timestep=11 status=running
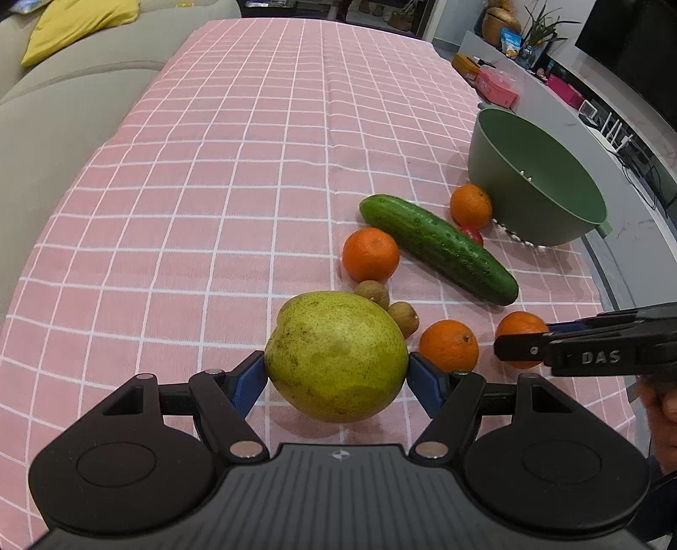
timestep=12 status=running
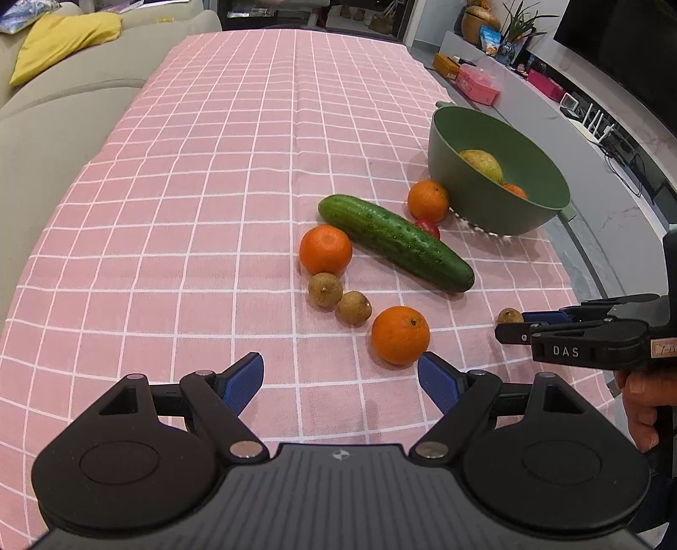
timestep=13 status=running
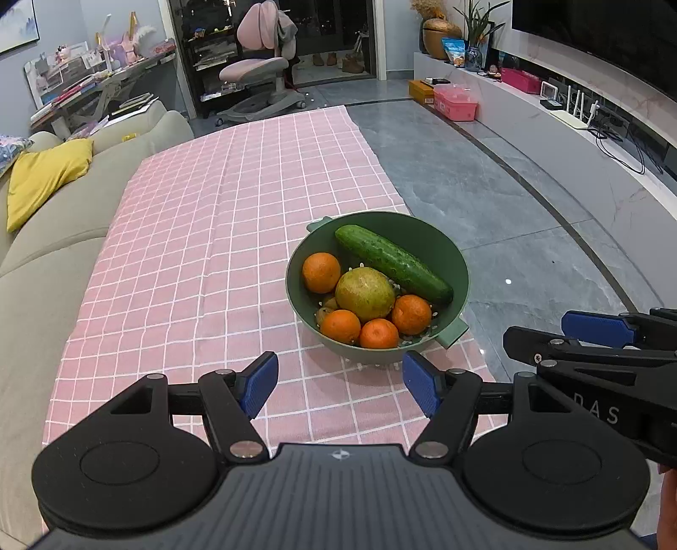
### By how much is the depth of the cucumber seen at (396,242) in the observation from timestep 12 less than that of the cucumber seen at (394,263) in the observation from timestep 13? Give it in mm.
88

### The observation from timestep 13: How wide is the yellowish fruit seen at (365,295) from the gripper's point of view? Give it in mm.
68

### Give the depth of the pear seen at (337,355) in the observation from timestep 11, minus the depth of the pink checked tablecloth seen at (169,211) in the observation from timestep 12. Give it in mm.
-164

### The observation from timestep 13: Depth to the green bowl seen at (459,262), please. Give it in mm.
340

